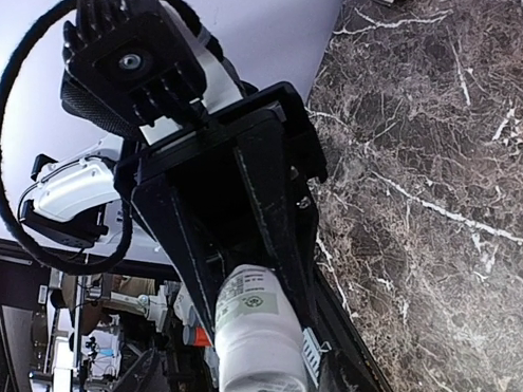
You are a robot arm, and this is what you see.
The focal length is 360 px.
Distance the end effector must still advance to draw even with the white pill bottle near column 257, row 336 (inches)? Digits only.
0.3
